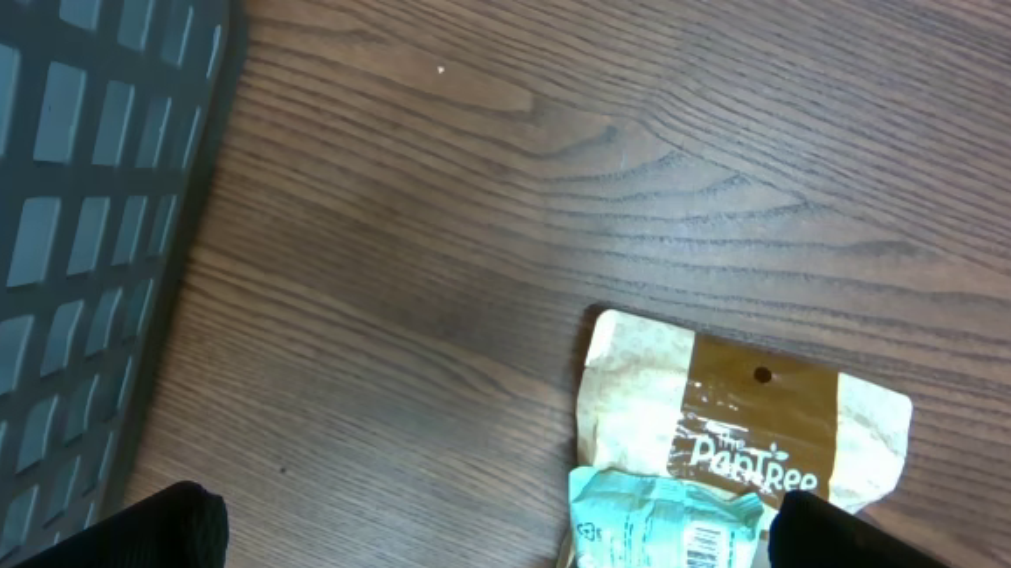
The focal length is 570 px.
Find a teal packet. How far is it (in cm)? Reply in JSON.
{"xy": [665, 539], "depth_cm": 23.6}
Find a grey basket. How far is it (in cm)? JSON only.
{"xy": [77, 107], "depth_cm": 15.3}
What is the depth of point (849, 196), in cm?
25.4
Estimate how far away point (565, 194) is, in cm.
26.2
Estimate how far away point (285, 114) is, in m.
0.264
